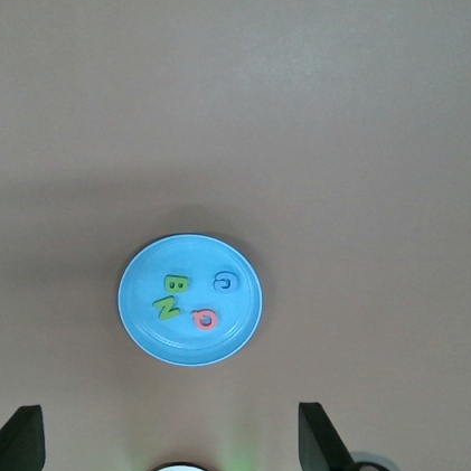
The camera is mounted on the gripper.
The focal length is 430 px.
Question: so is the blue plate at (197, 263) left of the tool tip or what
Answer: no

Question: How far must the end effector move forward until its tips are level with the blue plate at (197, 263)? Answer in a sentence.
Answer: Looking down the gripper's axis, the fingertips are behind the blue plate at (197, 263) by 0.435 metres.

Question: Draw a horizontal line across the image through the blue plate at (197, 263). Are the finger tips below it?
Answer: Yes.

